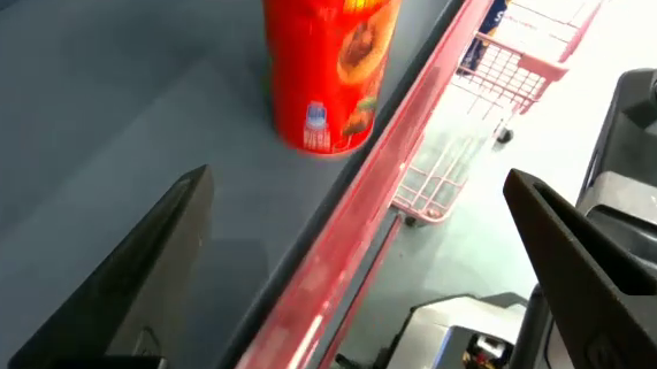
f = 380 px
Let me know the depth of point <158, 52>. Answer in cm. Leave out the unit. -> 27.5
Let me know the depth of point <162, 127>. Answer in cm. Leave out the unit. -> 24.2
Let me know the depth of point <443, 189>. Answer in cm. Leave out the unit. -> 125.3
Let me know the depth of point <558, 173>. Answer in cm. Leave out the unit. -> 141.7
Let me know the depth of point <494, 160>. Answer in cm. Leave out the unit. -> 141.1
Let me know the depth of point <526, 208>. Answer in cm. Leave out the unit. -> 11.1
